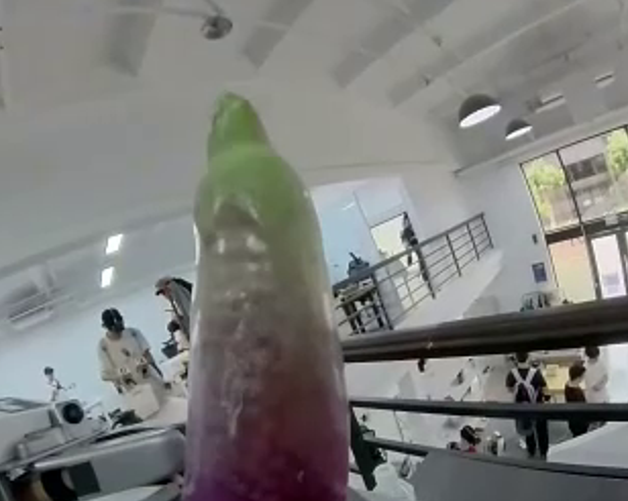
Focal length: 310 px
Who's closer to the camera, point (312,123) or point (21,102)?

Of point (312,123) and point (21,102), the shallower in depth is point (21,102).

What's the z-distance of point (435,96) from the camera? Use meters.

The image puts point (435,96) at a depth of 5.42 m.

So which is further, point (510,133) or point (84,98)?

When point (510,133) and point (84,98) are compared by camera distance, the farther is point (510,133).

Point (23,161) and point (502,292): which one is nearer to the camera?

The nearer to the camera, of point (23,161) and point (502,292), is point (23,161).

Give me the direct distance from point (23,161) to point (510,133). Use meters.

The estimated distance from point (510,133) to point (23,161) is 6.73 m.

